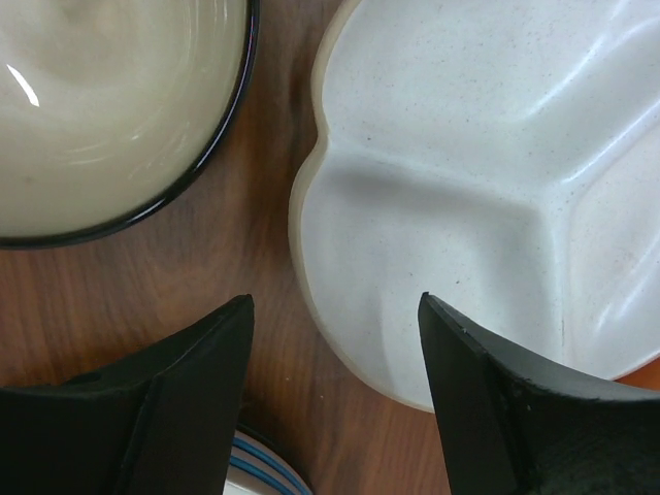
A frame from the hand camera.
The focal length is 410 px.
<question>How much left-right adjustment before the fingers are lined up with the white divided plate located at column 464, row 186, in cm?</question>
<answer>That's 4.9 cm right.</answer>
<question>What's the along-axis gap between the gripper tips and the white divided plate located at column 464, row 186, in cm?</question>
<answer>Approx. 3.7 cm.</answer>
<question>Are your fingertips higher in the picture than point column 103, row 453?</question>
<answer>Yes.</answer>
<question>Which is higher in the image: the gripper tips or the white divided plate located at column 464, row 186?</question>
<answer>In the image, the white divided plate located at column 464, row 186 appears higher than the gripper tips.</answer>
